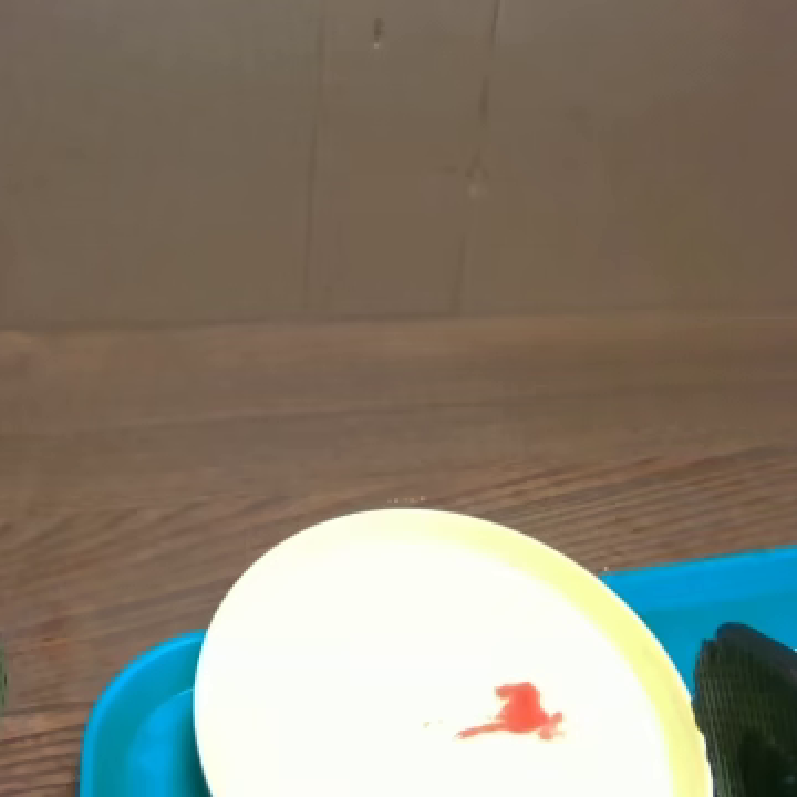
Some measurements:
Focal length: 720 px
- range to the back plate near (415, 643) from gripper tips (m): 0.22
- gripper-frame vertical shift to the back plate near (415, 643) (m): 0.15 down
